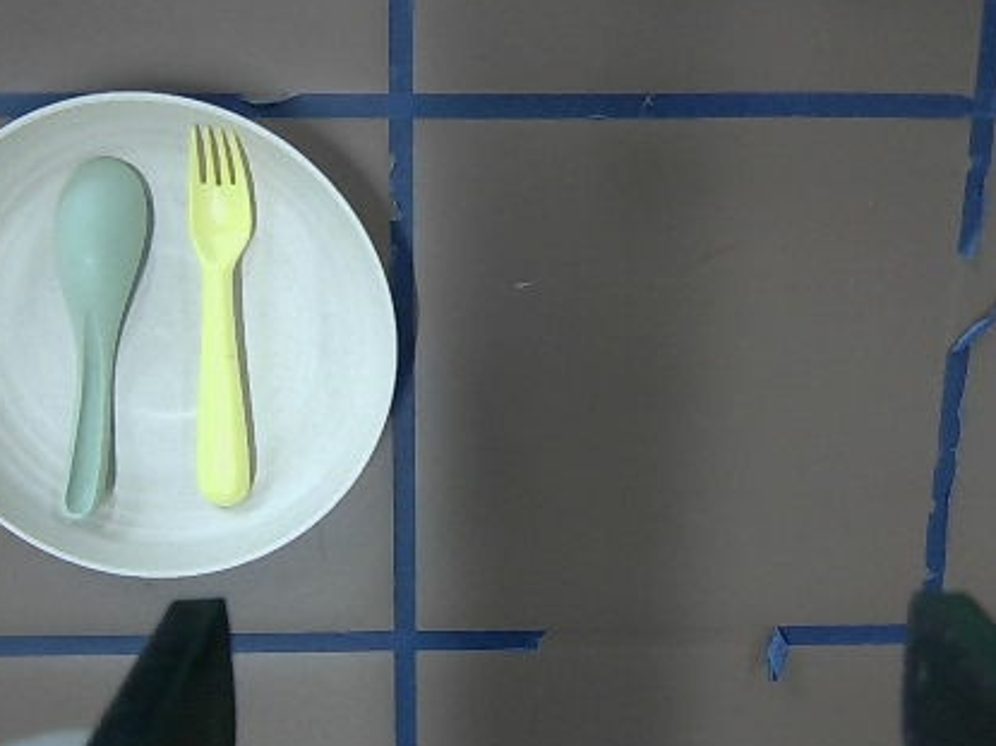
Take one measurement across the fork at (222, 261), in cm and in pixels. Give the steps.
True span ≈ 15.7 cm
Endpoints: (222, 128), (222, 504)
Apparent span = 504 - 128 = 376 px
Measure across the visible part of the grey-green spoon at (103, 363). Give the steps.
True span ≈ 14.4 cm
Endpoints: (103, 157), (103, 497)
Apparent span = 497 - 157 = 340 px
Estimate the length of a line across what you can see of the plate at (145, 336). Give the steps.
True span ≈ 20.0 cm
Endpoints: (145, 94), (145, 576)
Apparent span = 576 - 94 = 482 px
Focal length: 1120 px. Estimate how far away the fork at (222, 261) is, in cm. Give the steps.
Depth = focal length * true span / apparent span = 1120 * 15.7 / 376 = 46.8 cm
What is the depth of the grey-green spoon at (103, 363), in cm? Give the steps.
Depth = focal length * true span / apparent span = 1120 * 14.4 / 340 = 47.4 cm
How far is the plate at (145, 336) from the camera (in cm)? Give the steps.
Depth = focal length * true span / apparent span = 1120 * 20.0 / 482 = 46.5 cm
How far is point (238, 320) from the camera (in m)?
0.47
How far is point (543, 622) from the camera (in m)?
0.51
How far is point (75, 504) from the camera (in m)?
0.47
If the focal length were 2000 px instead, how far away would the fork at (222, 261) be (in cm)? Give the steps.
Depth = focal length * true span / apparent span = 2000 * 15.7 / 376 = 83.5 cm
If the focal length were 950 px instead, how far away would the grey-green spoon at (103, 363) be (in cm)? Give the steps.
Depth = focal length * true span / apparent span = 950 * 14.4 / 340 = 40.2 cm
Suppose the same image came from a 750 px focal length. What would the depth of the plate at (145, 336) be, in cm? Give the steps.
Depth = focal length * true span / apparent span = 750 * 20.0 / 482 = 31.1 cm
